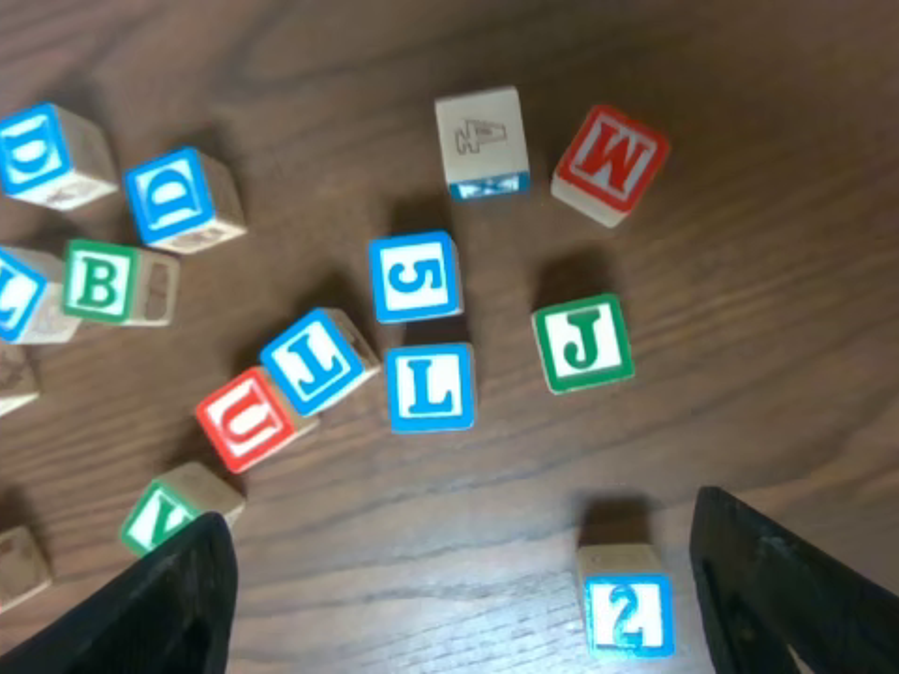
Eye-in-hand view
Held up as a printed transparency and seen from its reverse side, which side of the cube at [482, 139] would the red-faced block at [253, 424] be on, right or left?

Right

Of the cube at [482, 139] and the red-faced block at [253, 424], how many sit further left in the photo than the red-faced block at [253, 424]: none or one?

None

